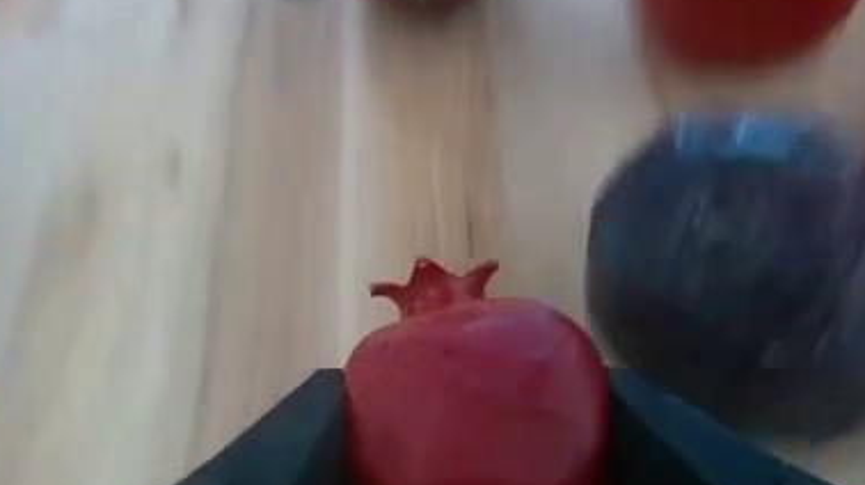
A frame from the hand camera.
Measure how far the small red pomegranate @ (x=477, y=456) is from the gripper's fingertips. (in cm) Around 2.2 centimeters
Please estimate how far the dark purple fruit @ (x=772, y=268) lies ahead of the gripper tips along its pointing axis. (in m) Around 0.017 meters
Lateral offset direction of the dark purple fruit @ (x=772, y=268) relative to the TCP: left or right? Right
